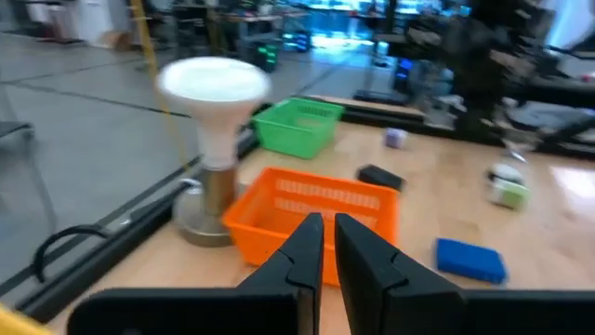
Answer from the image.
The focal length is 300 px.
Need depth of the spot at pixel x=448, y=156 from the camera. (in centimetres)
53.3
depth from camera for the spot at pixel x=135, y=161
(in centimetres)
208.8
How far away does the spot at pixel x=114, y=121 sit from the point where this was shot? (in centimetres)
268.8
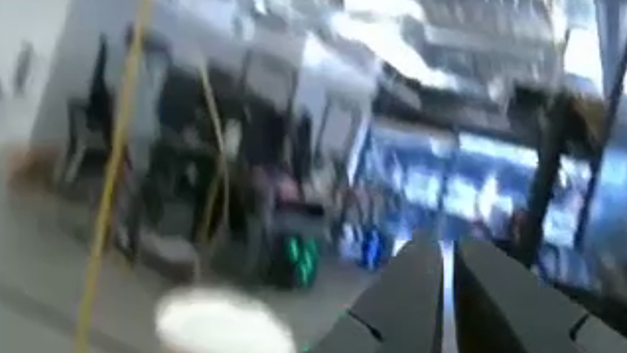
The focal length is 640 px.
Need depth of the spot at pixel x=381, y=54 from the camera. (in centimetres)
471.5
depth from camera for the spot at pixel x=318, y=239
(in centimetres)
457.5
How far away does the spot at pixel x=344, y=233 sit from the point where this was shot? (in centimetres)
471.5
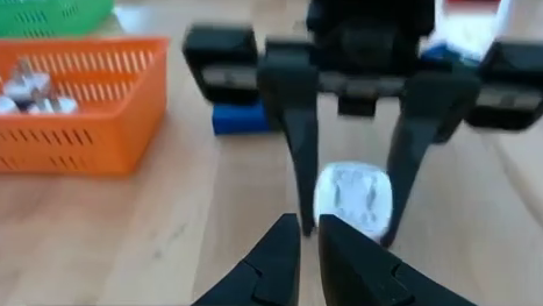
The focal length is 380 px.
Need depth of the spot at pixel x=455, y=128 from the camera. (in centimetres)
18.3
depth from camera for the spot at pixel x=184, y=292
(in centimetres)
18.3
How far away does the spot at pixel x=218, y=175 sit from the point where this was shot? (in centimetres)
24.9
